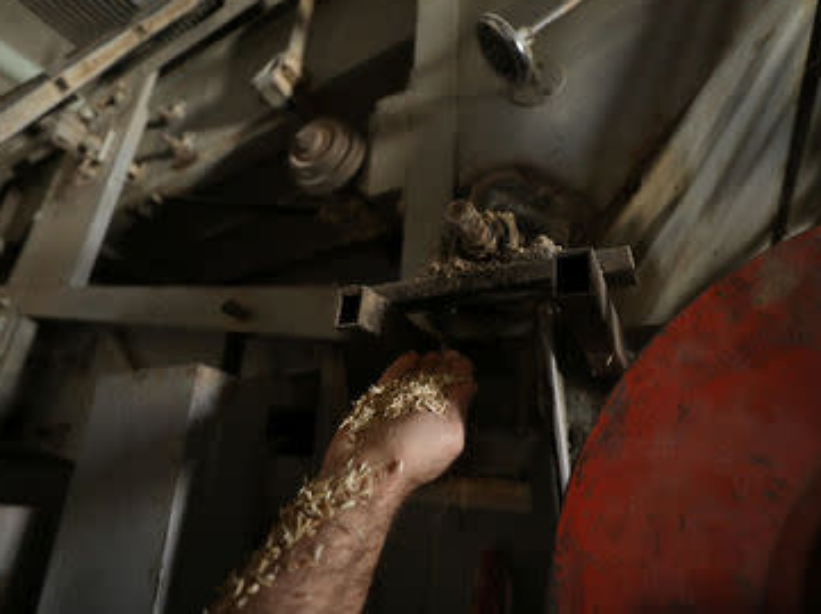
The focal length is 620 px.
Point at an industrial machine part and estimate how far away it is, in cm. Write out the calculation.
Position in the image: (517, 289)
Edge pixels: (339, 294), (633, 283)
Size in the image = sqrt((633 - 339)**2 + (294 - 283)**2) = 294 px
True size ~ 35.4 cm
Distance = focal length * true size / size in the image = 620 * 35.4 / 294 = 74.7 cm
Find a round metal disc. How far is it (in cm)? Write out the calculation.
Position in the image: (503, 48)
Edge pixels: (483, 14), (526, 80)
Size in the image = sqrt((526 - 483)**2 + (80 - 14)**2) = 79 px
True size ~ 12.7 cm
Distance = focal length * true size / size in the image = 620 * 12.7 / 79 = 99.7 cm
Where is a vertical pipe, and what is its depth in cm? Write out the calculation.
Position in the image: (553, 394)
Edge pixels: (542, 305), (565, 492)
Size in the image = sqrt((565 - 542)**2 + (492 - 305)**2) = 188 px
True size ~ 22.4 cm
Distance = focal length * true size / size in the image = 620 * 22.4 / 188 = 73.9 cm
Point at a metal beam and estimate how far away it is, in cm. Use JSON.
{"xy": [162, 308], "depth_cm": 141.5}
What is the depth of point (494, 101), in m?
1.197
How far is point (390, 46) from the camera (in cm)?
165.2
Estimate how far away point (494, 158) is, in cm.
114.9
